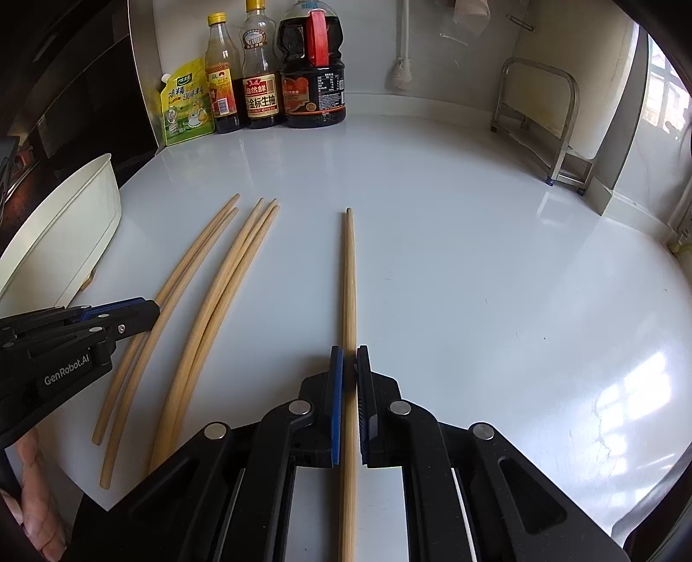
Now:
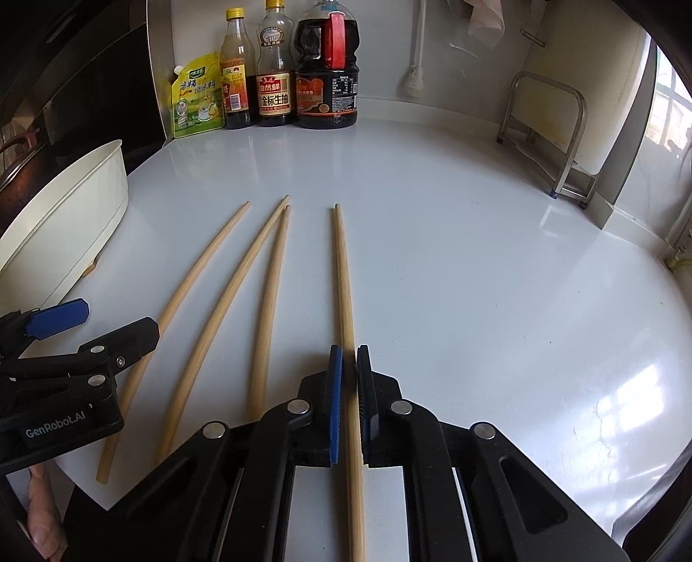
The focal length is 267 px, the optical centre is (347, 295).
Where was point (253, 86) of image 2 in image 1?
[240, 89]
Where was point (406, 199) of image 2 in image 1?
[392, 195]
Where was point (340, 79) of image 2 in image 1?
[325, 76]
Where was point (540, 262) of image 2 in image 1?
[534, 253]
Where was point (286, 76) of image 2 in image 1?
[271, 77]
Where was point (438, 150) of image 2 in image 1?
[428, 142]
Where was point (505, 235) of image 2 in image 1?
[497, 227]
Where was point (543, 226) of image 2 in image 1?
[540, 215]
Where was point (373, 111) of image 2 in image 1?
[362, 106]
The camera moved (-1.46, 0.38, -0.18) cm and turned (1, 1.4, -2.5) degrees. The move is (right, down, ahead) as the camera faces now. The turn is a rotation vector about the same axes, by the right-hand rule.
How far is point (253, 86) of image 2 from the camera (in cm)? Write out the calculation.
In image 1: (240, 89)
Lens distortion: too large to triangulate
Estimated depth ≈ 32.8 cm
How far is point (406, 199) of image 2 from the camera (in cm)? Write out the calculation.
In image 1: (392, 195)
Lens distortion: small
Without the rotation = (392, 195) rotated by (-1, -1.4, 2.5) degrees = (389, 203)
Disparity in x = 389 − 406 = -17 px
Pixels from centre = 389 − 347 = 42 px
Depth = (focal length × move right − pixels from centre × move ahead) / disparity = (267 × (-1.46) − 42 × (-0.18)) / (-17) = (-389.82 − (-7.56)) / (-17) = -382.26 / (-17) = 22.5 cm
